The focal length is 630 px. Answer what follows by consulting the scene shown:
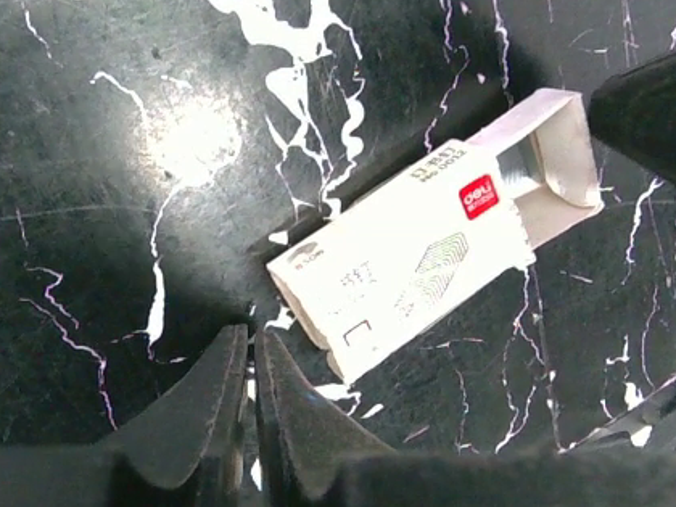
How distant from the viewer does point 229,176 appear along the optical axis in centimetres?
13.4

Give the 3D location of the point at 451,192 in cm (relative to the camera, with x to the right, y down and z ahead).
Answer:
(2.4, -1.3, 13.8)

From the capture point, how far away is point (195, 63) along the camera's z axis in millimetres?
123

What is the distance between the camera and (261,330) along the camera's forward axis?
0.493 ft

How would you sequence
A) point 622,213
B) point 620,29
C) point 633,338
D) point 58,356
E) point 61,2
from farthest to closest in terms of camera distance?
point 633,338 > point 622,213 > point 620,29 > point 58,356 > point 61,2

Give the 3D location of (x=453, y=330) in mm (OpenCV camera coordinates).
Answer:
(32, 22, 182)

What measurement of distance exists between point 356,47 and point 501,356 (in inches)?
4.08

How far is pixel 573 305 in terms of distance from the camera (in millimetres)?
202

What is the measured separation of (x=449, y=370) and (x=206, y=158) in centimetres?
9.8

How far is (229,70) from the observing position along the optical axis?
0.416 ft

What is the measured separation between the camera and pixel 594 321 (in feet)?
0.686

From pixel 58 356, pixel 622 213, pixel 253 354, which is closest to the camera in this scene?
pixel 58 356

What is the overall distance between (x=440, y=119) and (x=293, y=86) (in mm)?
40

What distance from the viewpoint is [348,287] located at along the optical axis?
0.440 ft

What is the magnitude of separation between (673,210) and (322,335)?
0.432 feet

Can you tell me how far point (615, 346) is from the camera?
0.717ft

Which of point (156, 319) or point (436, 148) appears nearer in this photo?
point (156, 319)

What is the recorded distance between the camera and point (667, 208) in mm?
206

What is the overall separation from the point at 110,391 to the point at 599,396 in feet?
0.544

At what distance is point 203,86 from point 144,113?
0.52 inches

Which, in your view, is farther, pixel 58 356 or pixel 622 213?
pixel 622 213

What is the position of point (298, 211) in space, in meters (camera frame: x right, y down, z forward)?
(-0.009, -0.010, 0.145)
